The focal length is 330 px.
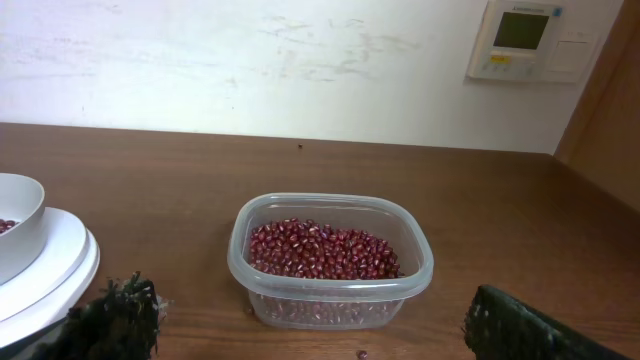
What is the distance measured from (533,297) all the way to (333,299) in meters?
0.236

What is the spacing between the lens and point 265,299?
24.3cm

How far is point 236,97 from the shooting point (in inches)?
22.80

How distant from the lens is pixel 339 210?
319mm

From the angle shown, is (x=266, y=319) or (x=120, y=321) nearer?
(x=120, y=321)

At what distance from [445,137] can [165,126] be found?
536 mm

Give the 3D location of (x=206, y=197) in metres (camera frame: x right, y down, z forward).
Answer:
(-0.146, 0.024, 0.428)

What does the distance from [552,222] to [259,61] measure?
511mm

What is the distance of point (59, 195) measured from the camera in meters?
0.404

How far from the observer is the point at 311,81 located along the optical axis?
1.881 ft

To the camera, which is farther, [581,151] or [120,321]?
[581,151]

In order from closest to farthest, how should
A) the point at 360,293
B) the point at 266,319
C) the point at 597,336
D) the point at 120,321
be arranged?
the point at 120,321 < the point at 360,293 < the point at 266,319 < the point at 597,336

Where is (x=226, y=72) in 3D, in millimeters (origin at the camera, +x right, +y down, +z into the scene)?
(-156, -184, 557)

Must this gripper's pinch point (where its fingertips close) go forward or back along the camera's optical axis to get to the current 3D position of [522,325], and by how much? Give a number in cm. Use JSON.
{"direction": "back", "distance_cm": 2.2}

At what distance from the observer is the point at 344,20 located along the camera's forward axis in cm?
52.9

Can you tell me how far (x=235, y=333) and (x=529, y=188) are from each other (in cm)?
50.9

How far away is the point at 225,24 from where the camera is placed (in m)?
0.521

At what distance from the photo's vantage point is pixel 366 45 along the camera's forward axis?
55.0 centimetres

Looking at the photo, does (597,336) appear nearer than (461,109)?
Yes

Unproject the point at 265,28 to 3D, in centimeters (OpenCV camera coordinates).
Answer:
(-8.4, -24.6, 52.8)

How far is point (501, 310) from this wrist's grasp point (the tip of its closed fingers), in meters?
0.049

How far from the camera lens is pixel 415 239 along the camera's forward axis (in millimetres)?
279

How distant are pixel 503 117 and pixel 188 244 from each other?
1.990ft

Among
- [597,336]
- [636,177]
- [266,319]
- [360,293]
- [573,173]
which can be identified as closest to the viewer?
[360,293]

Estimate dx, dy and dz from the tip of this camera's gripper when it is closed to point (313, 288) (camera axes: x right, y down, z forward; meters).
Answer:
(-0.002, 0.039, 0.126)

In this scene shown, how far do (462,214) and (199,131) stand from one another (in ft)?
1.541

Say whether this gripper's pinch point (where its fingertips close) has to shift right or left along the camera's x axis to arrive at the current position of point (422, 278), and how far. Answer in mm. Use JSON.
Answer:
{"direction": "right", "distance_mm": 78}
